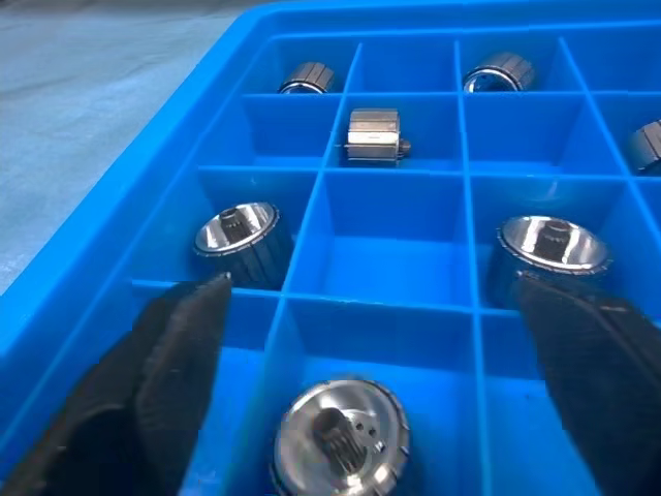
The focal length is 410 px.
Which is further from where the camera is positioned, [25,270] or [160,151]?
[160,151]

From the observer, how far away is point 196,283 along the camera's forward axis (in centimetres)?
9.1

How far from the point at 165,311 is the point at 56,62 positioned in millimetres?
396

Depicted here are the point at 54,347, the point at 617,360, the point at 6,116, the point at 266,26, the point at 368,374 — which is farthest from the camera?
the point at 6,116

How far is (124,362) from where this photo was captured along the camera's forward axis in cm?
6.4

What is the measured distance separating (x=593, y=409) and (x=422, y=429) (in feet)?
0.174

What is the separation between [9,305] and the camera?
0.095m

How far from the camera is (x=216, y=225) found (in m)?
0.146

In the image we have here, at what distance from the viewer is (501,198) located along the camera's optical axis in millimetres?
141

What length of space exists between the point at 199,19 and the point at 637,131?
0.390m

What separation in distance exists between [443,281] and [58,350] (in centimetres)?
12.0

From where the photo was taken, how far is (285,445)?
0.094 m

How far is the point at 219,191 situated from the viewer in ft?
0.525

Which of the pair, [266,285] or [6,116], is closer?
[266,285]

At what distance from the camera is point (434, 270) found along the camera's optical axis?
0.152 meters

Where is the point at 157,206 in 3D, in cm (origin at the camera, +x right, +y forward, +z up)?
(-5.9, 13.5, 1.5)

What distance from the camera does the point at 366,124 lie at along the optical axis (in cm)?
16.6

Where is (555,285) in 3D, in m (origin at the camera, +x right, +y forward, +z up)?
(0.046, 0.086, -0.008)

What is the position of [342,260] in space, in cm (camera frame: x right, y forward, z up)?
(0.3, 15.9, -0.4)

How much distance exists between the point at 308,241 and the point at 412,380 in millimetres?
53

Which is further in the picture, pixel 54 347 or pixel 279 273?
pixel 279 273

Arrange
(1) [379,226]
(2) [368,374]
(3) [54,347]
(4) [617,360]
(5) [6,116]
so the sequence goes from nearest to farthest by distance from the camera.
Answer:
(4) [617,360]
(3) [54,347]
(2) [368,374]
(1) [379,226]
(5) [6,116]

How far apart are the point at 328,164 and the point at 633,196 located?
0.100 m
